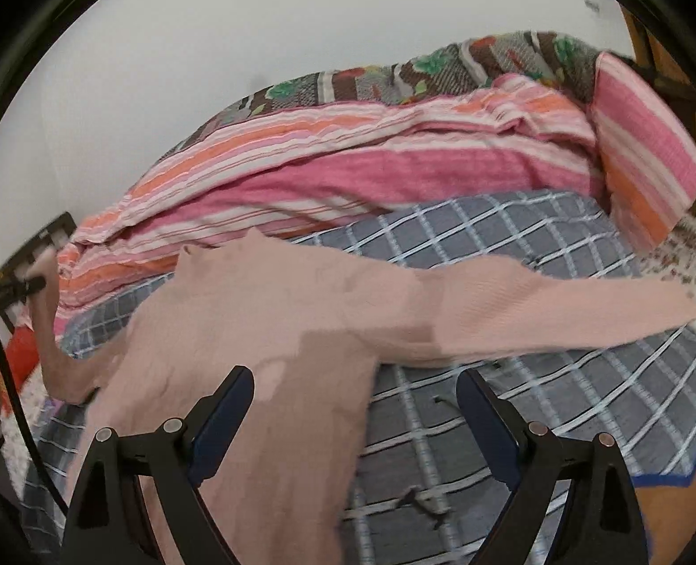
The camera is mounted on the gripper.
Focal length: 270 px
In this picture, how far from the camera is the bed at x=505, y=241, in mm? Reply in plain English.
The distance between the lens and the bed at x=505, y=241 is 251 mm.

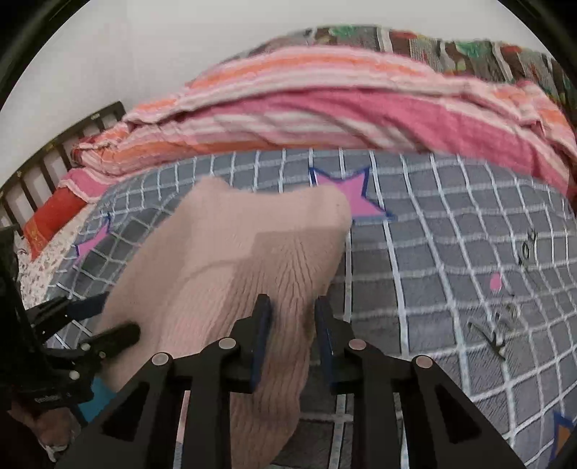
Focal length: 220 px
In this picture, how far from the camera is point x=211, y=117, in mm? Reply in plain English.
The distance between the lens and point x=211, y=117 is 353 mm.

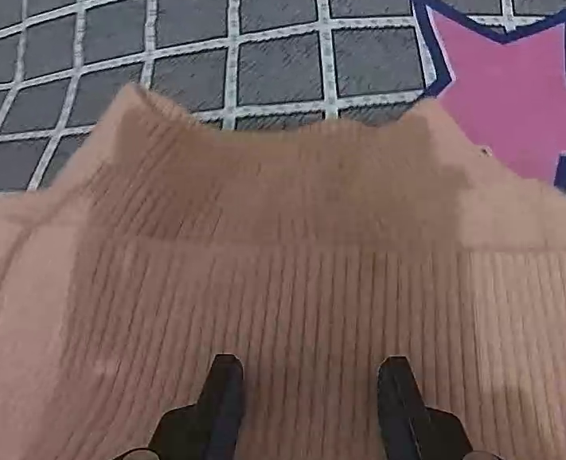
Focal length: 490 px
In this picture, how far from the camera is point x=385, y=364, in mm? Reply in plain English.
The distance between the lens and point x=385, y=364 is 112 mm.

